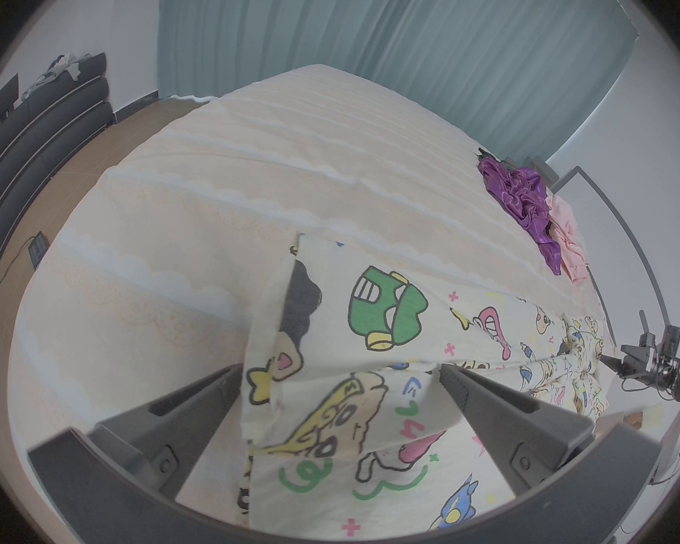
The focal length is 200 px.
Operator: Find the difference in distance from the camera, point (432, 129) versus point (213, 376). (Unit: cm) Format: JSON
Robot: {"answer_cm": 42.9}
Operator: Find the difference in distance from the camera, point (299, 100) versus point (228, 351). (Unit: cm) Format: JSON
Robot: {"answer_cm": 19.9}
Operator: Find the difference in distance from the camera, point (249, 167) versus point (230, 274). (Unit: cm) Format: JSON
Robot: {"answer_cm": 4.9}
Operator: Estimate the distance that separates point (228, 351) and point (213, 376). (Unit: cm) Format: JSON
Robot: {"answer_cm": 1.6}
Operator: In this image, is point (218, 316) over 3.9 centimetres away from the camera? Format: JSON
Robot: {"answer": true}
